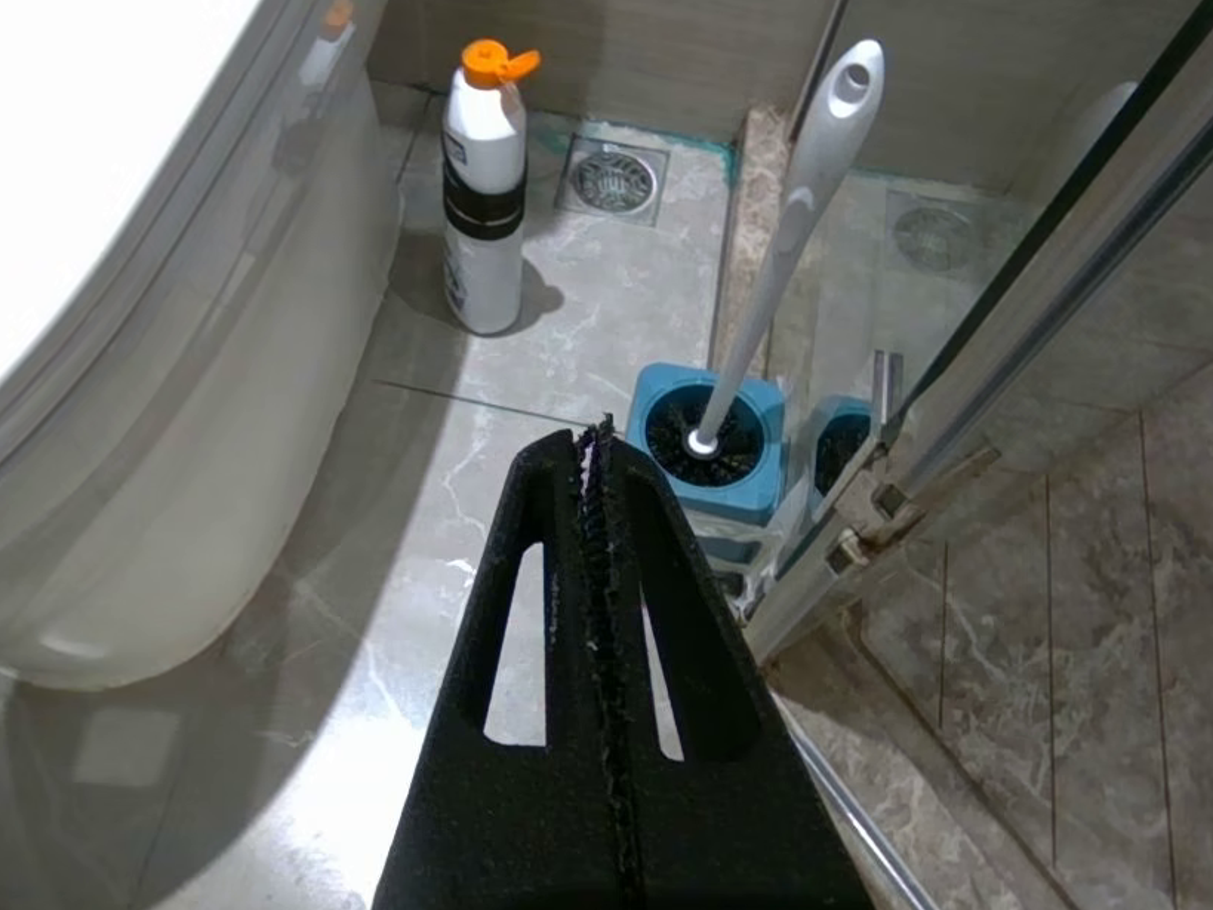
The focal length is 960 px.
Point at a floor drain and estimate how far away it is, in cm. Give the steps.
Pixel: (610, 174)
Endpoints: (572, 181), (653, 181)
Size in the image = 653 - 572 = 81 px
True size ≈ 7.5 cm
Distance = focal length × true size / size in the image = 960 × 7.5 / 81 = 88.9 cm
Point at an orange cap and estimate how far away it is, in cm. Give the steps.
Pixel: (492, 70)
Endpoints: (462, 63), (539, 63)
Size in the image = 539 - 462 = 77 px
True size ≈ 5.0 cm
Distance = focal length × true size / size in the image = 960 × 5.0 / 77 = 62.3 cm
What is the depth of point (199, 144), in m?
0.37
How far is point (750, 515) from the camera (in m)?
0.57
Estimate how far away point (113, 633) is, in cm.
60.4
